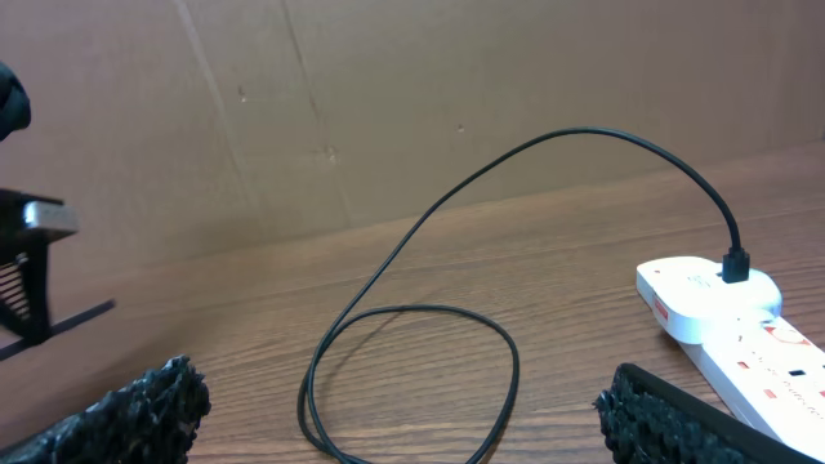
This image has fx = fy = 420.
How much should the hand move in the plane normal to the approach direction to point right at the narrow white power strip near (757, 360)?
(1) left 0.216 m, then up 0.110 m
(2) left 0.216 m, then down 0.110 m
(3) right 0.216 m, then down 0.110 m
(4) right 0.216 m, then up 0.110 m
3
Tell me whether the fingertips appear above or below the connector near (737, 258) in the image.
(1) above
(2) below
2
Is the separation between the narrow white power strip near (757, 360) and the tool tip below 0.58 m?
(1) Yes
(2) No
1
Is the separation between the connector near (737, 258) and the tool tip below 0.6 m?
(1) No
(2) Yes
2
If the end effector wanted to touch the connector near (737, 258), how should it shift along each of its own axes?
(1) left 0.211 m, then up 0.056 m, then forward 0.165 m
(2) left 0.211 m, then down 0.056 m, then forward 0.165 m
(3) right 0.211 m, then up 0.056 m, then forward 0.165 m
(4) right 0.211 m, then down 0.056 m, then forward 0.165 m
4
